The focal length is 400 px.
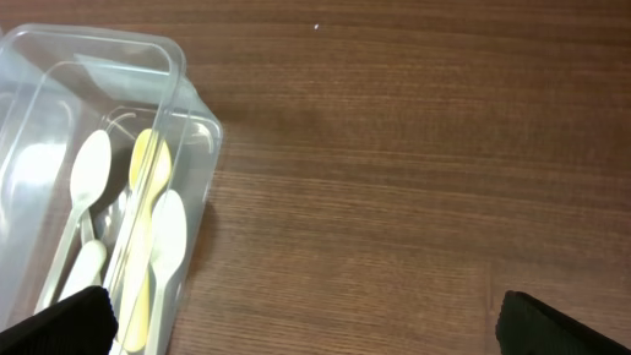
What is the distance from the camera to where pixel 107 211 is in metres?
0.30

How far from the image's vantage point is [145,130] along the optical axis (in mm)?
312

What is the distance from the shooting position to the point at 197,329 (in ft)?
0.91

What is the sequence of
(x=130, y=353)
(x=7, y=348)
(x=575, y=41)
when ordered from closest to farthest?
(x=7, y=348), (x=130, y=353), (x=575, y=41)

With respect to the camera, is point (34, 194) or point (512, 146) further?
point (34, 194)

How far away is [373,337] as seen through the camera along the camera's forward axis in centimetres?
26.1

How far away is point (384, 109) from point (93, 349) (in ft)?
0.82

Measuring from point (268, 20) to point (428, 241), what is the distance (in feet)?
0.72

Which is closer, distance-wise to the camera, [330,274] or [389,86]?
[330,274]

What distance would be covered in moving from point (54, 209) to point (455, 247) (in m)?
0.31

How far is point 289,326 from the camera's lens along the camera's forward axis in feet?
0.89

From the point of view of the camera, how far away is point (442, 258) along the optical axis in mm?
267

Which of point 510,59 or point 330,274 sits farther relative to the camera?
point 510,59

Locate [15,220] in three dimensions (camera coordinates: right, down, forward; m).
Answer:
(-0.230, 0.033, 0.297)

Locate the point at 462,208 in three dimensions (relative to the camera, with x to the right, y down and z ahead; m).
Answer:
(0.100, 0.021, 0.273)

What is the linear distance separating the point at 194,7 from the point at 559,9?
11.78 inches

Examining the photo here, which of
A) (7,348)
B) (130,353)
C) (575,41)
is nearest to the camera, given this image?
(7,348)

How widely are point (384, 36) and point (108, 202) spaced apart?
0.833 feet

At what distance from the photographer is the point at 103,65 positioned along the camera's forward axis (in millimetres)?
264

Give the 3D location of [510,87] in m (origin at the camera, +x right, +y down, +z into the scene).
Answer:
(0.142, -0.066, 0.289)

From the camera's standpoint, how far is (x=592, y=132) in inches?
10.77

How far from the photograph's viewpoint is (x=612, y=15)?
292mm

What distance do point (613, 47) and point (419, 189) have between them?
0.17 meters
